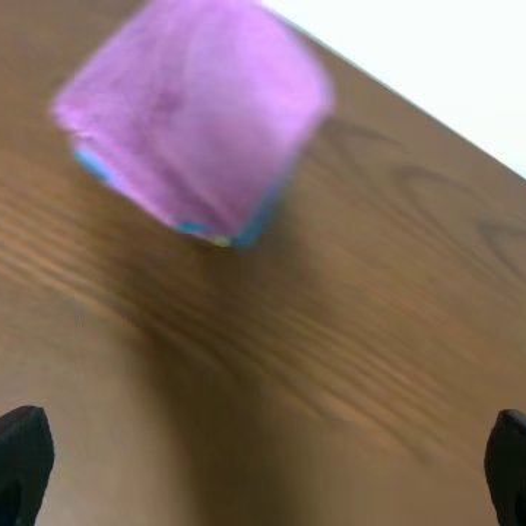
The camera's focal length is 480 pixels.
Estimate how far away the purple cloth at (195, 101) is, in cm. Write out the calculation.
Physical span ≈ 12.4 cm
Endpoints: (114, 35), (284, 175)
Span in the image = sqrt((284 - 114)^2 + (175 - 35)^2) = 220 px
Distance = focal length * physical span / span in the image = 480 * 12.4 / 220 = 27.1 cm
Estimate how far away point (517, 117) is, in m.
0.526
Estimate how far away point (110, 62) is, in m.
0.254
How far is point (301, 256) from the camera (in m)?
0.397
